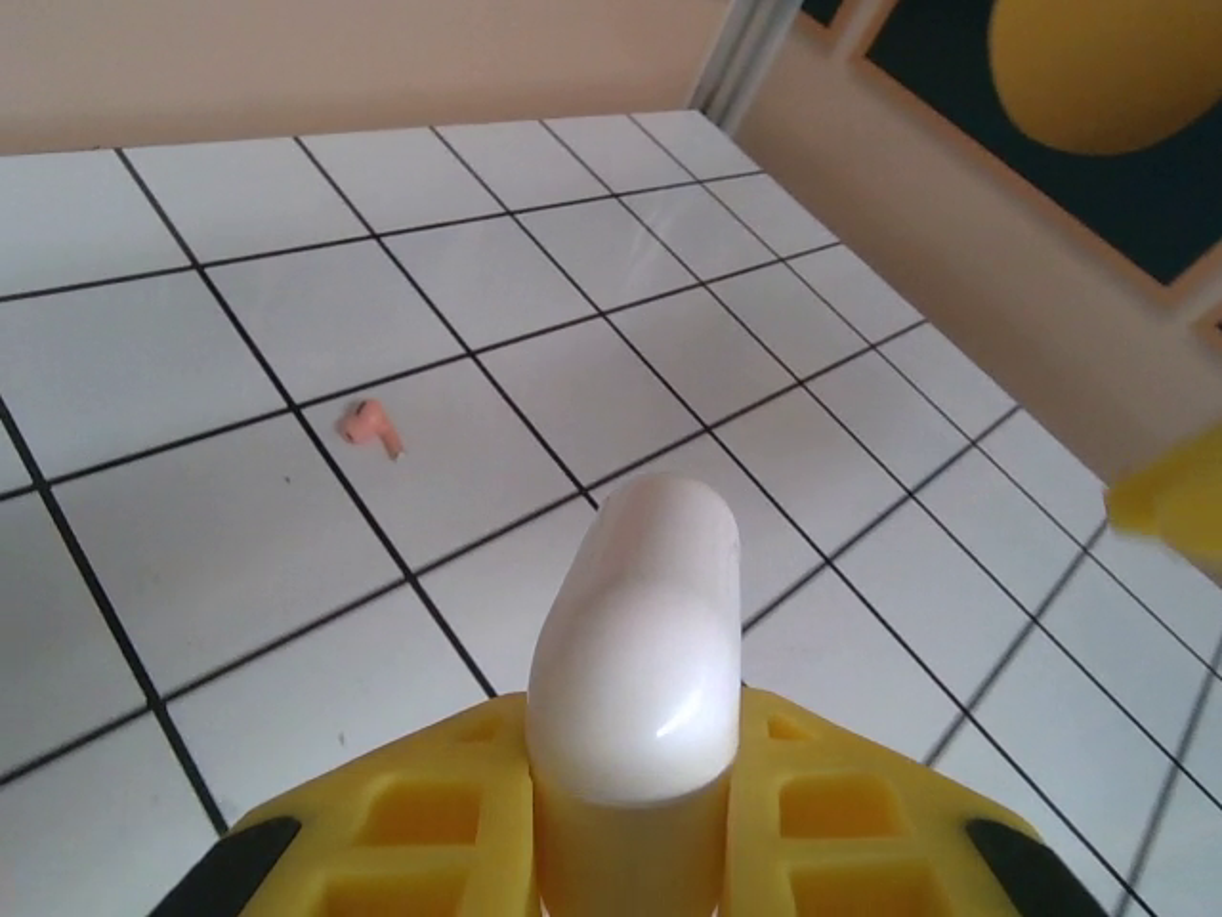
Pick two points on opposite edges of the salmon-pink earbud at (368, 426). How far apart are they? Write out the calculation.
True size ≈ 2.8 cm
Edges: (353, 411), (398, 455)
Apparent size = √((398 - 353)² + (455 - 411)²) = 63 px
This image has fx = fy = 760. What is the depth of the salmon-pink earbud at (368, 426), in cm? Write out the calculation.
Depth = focal length × true size / apparent size = 760 × 2.8 / 63 = 33.8 cm
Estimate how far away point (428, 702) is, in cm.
28.6
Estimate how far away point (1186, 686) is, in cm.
45.4
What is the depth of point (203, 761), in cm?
24.8
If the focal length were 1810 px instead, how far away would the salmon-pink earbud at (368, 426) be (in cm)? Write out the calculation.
Depth = focal length × true size / apparent size = 1810 × 2.8 / 63 = 80.4 cm
